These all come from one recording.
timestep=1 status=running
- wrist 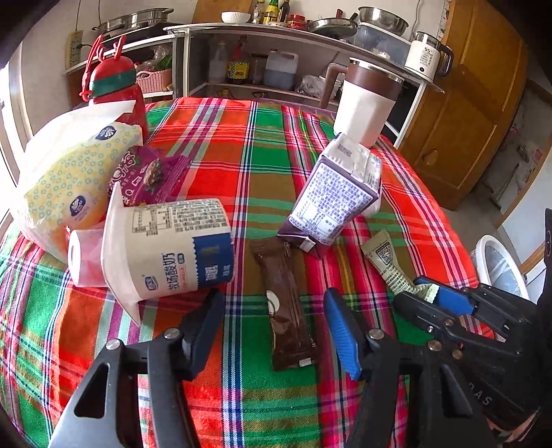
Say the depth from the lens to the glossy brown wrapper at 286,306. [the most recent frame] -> 11.2 cm
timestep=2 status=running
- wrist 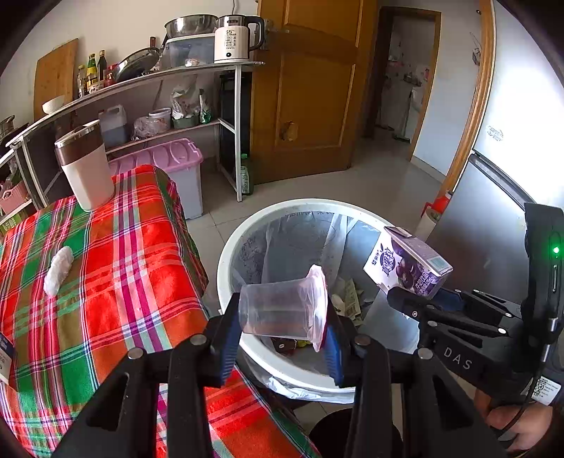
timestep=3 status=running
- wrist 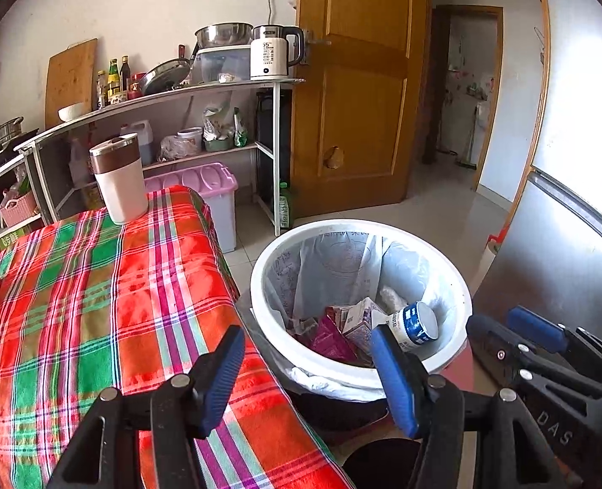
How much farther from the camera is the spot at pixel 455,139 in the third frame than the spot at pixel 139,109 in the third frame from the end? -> 249.1 cm
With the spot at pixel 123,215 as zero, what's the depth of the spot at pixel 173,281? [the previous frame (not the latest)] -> -6.5 cm
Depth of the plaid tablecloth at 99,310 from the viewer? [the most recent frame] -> 21.0 cm
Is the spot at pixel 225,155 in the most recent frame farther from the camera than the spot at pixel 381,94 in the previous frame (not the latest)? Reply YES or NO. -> NO
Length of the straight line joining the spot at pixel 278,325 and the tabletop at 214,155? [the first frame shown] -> 18.4 cm
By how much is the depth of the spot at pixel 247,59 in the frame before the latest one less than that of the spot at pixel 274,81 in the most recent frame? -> 19.0 cm
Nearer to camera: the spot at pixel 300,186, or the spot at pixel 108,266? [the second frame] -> The spot at pixel 108,266
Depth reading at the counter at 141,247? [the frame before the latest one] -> 21.4 cm
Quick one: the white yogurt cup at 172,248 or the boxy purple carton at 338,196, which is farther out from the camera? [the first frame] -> The boxy purple carton
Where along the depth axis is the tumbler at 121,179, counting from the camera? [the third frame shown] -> 31.8 cm
